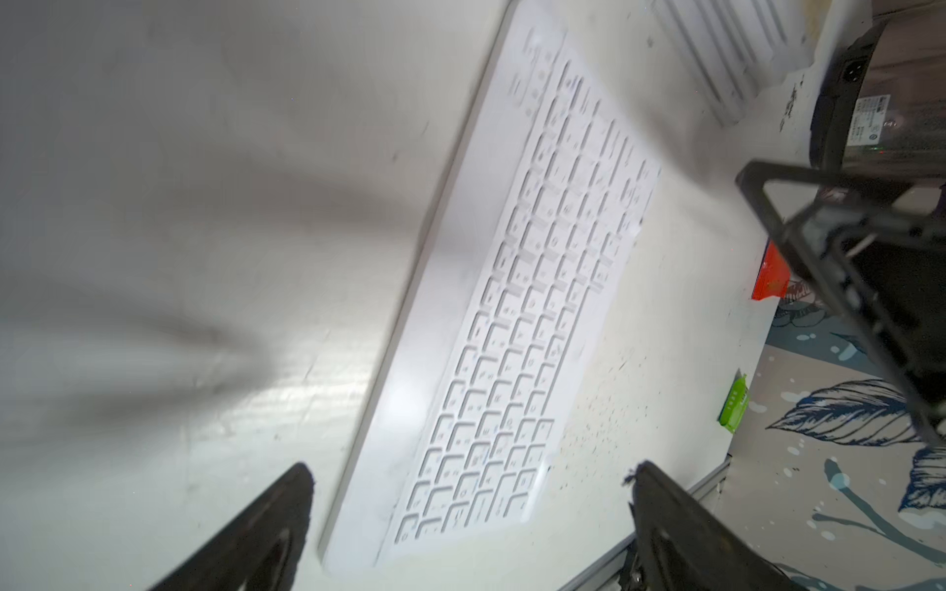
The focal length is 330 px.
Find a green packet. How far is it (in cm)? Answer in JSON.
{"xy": [737, 401], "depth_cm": 50.1}
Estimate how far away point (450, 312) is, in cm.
15.4
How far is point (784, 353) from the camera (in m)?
0.607
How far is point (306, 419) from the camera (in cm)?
12.6
